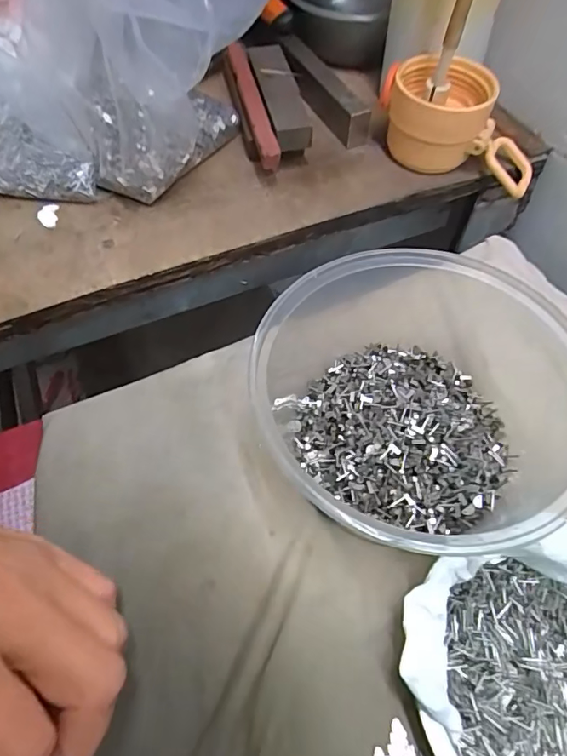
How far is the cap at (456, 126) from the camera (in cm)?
32.4
